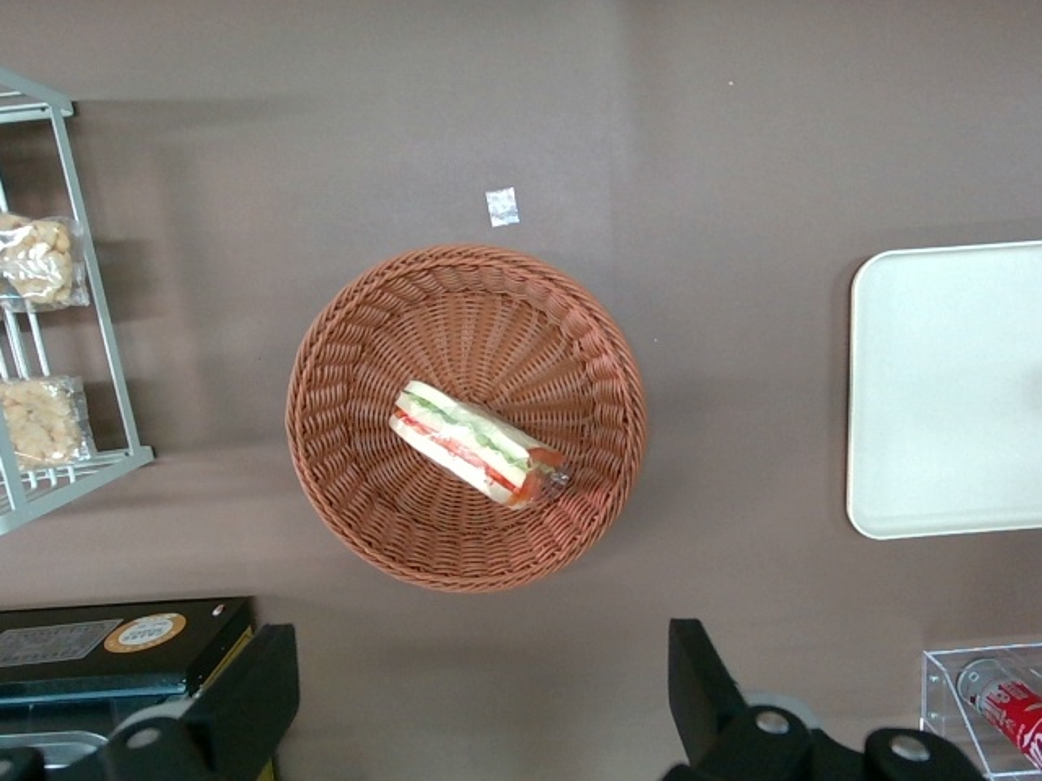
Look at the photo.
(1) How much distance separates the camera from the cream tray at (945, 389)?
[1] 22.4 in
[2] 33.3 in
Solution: 1
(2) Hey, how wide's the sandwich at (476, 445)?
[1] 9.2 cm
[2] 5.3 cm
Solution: 2
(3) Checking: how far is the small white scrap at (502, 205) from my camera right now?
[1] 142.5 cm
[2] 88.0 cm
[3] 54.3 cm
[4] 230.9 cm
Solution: 3
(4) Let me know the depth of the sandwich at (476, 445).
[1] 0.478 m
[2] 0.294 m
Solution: 1
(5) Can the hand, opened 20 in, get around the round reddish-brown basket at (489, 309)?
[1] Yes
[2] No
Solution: 1
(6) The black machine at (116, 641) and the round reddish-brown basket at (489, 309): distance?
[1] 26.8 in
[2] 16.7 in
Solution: 2
